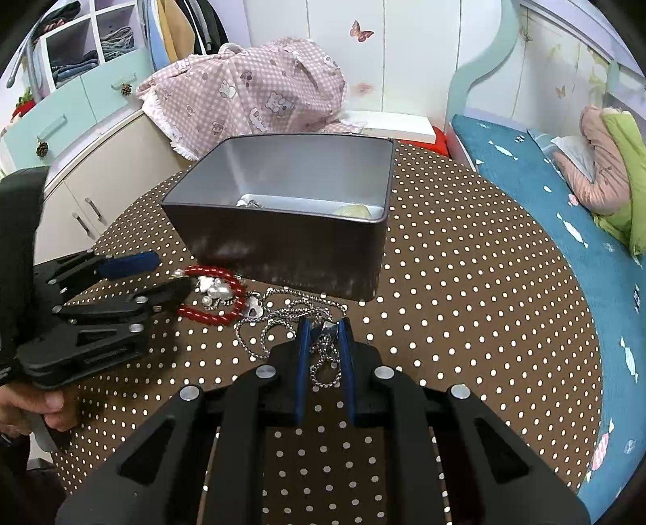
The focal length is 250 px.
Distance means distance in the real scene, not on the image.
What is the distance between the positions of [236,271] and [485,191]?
0.839ft

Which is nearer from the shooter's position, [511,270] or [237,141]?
[511,270]

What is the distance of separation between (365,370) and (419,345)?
2.71 inches

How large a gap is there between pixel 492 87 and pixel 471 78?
135 millimetres

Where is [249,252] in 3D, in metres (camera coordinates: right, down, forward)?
(-0.044, -0.007, 0.148)

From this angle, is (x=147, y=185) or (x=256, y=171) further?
(x=147, y=185)

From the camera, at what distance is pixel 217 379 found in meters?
0.131

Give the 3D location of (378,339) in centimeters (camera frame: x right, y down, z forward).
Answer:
(3.3, 4.5, 14.1)

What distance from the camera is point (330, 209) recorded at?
21.2 centimetres

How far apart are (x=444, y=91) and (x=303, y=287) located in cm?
144.4

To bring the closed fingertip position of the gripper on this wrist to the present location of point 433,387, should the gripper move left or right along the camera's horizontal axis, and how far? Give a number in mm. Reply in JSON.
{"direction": "right", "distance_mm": 61}

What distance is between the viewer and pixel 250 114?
2.190 ft

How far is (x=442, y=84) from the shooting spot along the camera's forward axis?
0.974 metres

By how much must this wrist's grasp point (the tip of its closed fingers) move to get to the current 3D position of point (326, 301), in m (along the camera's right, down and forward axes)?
(0.001, -0.012, 0.031)

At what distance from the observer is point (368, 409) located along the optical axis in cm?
6.5

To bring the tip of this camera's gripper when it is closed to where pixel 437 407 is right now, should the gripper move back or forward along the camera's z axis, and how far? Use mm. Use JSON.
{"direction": "back", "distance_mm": 65}

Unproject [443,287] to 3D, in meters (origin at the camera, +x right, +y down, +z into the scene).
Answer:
(0.083, 0.017, 0.157)

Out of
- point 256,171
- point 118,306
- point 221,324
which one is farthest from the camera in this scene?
point 256,171

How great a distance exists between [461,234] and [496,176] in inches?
30.90

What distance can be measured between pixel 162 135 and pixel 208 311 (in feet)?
3.352

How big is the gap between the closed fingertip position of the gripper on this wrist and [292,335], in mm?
28

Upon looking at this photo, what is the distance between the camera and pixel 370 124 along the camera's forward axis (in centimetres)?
107.9

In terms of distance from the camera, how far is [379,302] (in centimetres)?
15.6

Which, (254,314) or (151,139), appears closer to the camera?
(254,314)

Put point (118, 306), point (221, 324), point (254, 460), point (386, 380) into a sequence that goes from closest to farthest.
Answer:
point (254, 460) < point (386, 380) < point (118, 306) < point (221, 324)

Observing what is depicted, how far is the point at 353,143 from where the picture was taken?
167 millimetres

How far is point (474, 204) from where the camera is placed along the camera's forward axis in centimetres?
20.7
